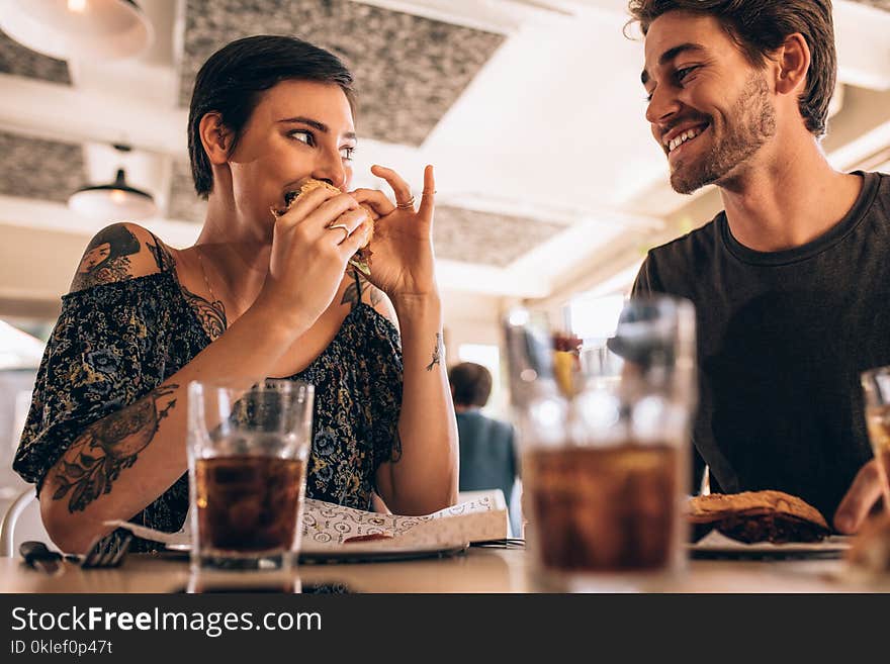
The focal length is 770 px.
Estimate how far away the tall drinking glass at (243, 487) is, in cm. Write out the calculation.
Endpoints: (261, 382), (260, 570)
True span ≈ 17.3 cm
Apparent span = √((261 − 260)² + (570 − 382)²) = 188 px
Depth = focal length × true span / apparent span = 770 × 17.3 / 188 = 70.9 cm
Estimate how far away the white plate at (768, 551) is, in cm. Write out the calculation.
Endpoints: (689, 545), (848, 548)
True span ≈ 16.5 cm
Apparent span = √((848 − 689)² + (548 − 545)²) = 159 px
Depth = focal length × true span / apparent span = 770 × 16.5 / 159 = 79.9 cm
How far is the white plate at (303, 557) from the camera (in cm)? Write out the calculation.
Endpoints: (167, 553), (463, 553)
True span ≈ 30.7 cm
Apparent span = 463 − 167 = 296 px
Depth = focal length × true span / apparent span = 770 × 30.7 / 296 = 79.9 cm
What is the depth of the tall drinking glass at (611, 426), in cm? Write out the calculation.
Endpoints: (631, 300), (661, 588)
True span ≈ 16.4 cm
Apparent span = √((661 − 631)² + (588 − 300)²) = 290 px
Depth = focal length × true span / apparent span = 770 × 16.4 / 290 = 43.5 cm
